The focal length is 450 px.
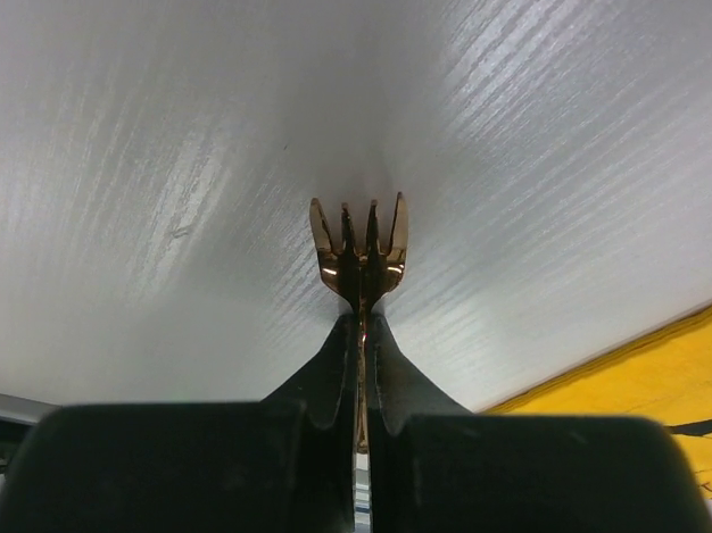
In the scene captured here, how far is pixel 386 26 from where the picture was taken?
0.241 feet

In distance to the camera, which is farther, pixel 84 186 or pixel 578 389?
pixel 578 389

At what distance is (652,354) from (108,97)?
176 mm

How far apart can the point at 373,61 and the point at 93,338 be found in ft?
0.48

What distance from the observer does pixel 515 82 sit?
8.0 centimetres

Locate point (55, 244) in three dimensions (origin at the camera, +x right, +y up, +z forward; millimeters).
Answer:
(-83, 6, 122)

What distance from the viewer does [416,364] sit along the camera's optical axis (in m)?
0.17

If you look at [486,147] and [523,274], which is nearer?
[486,147]

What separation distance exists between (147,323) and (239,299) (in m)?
0.04

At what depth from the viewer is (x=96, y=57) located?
0.08 metres

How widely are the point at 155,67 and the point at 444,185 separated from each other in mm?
62

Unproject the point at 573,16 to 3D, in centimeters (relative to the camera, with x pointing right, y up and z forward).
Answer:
(3.5, 4.1, 7.1)

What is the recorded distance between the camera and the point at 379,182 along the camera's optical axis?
0.329 ft

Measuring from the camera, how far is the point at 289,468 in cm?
3.4

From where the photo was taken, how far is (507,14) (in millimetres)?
71

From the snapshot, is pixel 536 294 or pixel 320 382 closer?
pixel 320 382

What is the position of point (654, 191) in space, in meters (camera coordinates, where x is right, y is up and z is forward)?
(0.067, 0.017, 0.099)

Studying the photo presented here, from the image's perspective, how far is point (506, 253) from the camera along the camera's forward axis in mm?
117

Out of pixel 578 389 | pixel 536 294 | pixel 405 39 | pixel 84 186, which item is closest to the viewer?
pixel 405 39

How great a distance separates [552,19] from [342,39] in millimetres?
34

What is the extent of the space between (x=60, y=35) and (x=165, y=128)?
0.02 meters

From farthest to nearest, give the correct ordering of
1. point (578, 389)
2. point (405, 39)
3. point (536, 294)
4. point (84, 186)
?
point (578, 389)
point (536, 294)
point (84, 186)
point (405, 39)

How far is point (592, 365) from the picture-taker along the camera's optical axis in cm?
16.4
